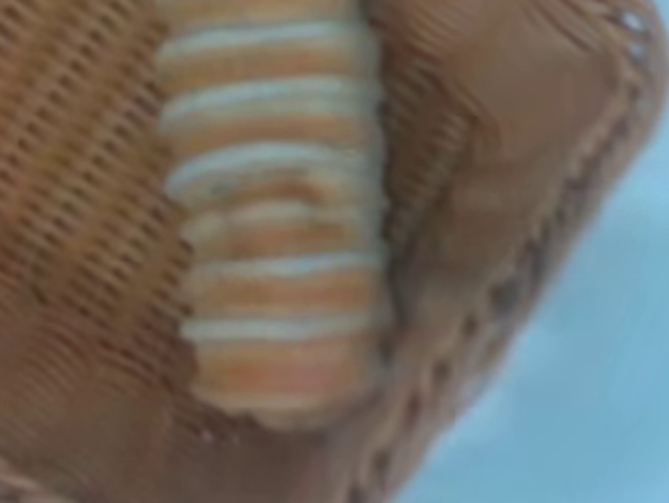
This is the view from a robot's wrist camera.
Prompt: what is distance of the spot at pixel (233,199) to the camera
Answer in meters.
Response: Around 0.378 m

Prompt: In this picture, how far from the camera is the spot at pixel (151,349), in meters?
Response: Around 0.431 m

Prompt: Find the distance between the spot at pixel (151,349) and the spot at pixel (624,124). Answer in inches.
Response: Around 6.6 in

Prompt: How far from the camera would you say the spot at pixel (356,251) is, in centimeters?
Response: Around 37.4 cm

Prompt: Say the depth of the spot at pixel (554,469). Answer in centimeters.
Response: Around 43.3 cm

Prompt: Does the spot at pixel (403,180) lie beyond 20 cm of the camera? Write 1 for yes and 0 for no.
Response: 1

